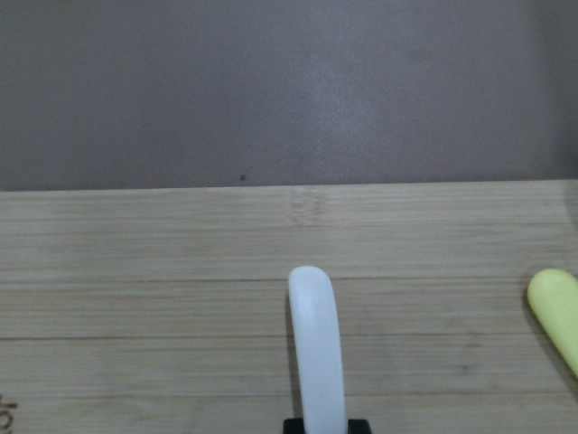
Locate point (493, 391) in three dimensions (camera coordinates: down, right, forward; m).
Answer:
(0.068, 0.079, 0.162)

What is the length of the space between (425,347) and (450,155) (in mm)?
93

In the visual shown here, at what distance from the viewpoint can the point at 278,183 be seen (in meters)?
0.201

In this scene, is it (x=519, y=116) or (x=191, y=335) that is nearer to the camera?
(x=191, y=335)

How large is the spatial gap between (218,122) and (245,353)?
0.112 m

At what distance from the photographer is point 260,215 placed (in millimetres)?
181

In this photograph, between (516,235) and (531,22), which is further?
(531,22)

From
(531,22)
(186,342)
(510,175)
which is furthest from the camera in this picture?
(531,22)

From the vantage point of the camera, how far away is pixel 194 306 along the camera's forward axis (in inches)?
6.76

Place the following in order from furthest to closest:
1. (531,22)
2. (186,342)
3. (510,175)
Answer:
(531,22)
(510,175)
(186,342)

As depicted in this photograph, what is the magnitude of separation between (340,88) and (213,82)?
0.066 metres

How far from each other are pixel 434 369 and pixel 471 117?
0.123 meters

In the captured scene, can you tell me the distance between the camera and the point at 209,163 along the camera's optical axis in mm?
204

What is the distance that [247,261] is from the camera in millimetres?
176

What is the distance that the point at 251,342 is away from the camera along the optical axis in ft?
0.551

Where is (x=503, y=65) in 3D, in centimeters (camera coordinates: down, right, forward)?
(-7.8, 11.1, 21.6)

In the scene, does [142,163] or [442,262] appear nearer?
[442,262]

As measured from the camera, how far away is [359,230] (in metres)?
0.179

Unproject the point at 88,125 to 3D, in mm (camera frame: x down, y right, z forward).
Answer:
(-46, -101, 210)

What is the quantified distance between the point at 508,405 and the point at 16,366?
0.195m

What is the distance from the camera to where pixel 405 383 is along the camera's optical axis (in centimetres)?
16.3

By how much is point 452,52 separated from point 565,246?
112 mm

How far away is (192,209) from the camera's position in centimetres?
18.2
